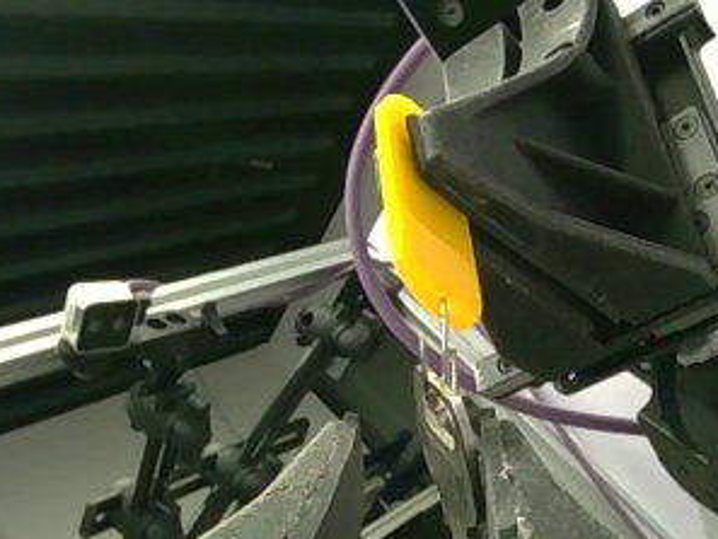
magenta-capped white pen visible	N
